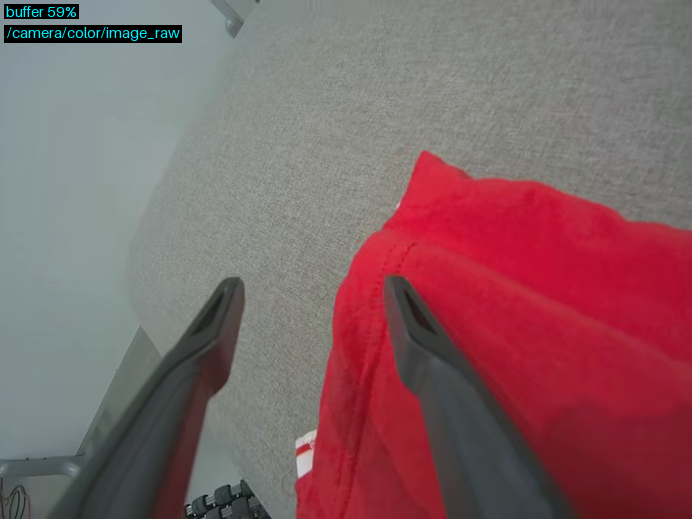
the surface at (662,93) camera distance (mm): 119
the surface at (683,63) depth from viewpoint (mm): 116
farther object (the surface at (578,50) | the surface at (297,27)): surface at (297,27)
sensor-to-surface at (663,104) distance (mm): 119
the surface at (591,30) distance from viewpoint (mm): 137
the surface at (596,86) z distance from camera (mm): 132
